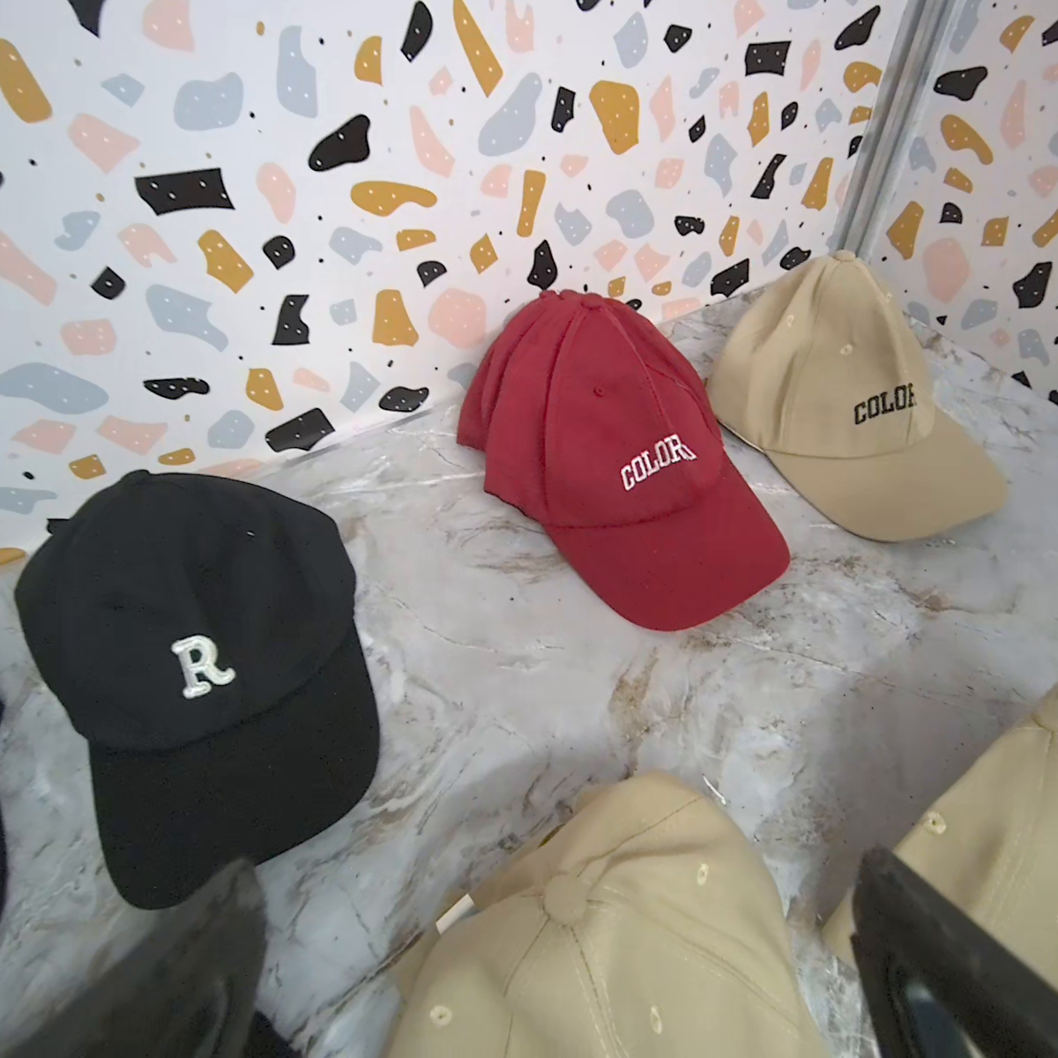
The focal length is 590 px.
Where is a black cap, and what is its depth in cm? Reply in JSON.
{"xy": [186, 592], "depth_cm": 33.2}
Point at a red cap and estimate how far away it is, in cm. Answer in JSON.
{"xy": [592, 424], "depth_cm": 41.7}
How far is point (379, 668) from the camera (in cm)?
39.6
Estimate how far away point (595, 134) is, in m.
0.492
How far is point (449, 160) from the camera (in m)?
0.451
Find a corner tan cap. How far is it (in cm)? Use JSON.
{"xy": [821, 376], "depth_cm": 48.2}
